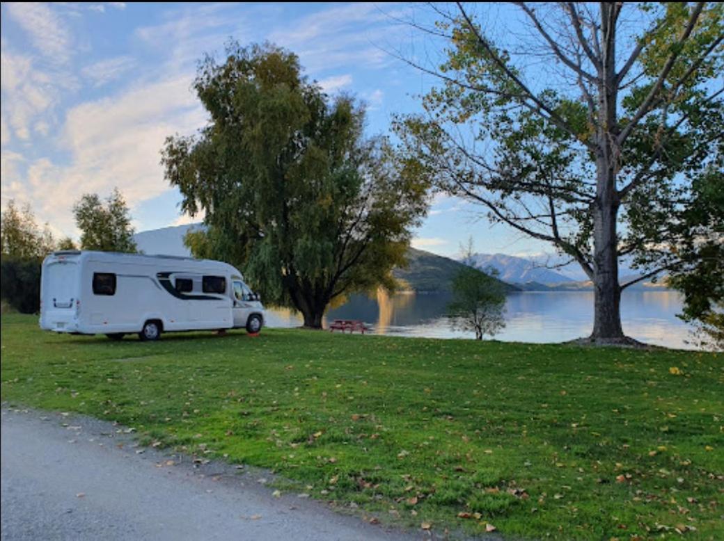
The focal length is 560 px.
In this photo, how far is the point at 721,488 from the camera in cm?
517

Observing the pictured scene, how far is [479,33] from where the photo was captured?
13.8m

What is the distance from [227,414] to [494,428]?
3564mm

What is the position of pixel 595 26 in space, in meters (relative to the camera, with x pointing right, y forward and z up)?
(4.53, 10.91, 4.73)

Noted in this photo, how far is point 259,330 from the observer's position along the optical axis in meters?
22.8

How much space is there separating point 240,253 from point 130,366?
18.1 meters

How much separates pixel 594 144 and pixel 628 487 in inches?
514

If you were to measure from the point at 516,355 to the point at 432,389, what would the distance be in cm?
593

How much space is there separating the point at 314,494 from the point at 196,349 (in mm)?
12146

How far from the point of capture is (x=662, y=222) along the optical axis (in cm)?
1881

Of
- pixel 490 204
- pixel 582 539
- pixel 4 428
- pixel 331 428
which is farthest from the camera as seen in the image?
pixel 490 204

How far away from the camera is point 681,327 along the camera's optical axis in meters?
39.3

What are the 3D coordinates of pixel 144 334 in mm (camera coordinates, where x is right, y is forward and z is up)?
(-7100, 18359, -2079)

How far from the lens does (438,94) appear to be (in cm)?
1667

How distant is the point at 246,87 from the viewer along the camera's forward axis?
28.4 meters

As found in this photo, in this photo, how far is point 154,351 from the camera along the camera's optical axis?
1564cm

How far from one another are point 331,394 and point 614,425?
163 inches

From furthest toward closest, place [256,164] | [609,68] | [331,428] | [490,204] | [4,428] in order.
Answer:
[256,164] > [490,204] > [609,68] > [331,428] > [4,428]

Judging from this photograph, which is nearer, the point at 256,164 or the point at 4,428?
the point at 4,428

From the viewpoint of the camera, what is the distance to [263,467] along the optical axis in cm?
561

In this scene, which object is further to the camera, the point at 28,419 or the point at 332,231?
the point at 332,231

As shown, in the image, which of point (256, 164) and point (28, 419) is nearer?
point (28, 419)

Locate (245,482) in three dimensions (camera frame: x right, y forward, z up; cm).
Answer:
(-108, 520, -196)
